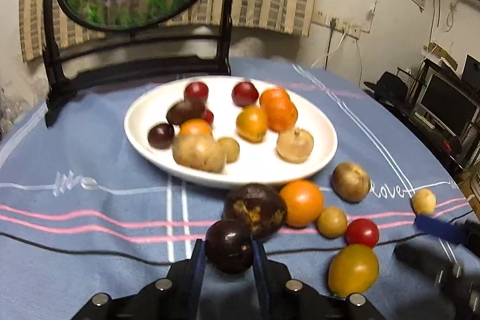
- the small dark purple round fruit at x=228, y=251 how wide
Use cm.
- 2.5 cm
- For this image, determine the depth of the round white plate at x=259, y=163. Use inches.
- 8.6 in
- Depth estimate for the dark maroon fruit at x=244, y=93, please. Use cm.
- 28.5 cm
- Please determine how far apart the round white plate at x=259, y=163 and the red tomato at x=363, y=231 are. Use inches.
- 4.8 in
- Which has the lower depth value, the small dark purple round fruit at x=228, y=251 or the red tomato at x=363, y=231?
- the small dark purple round fruit
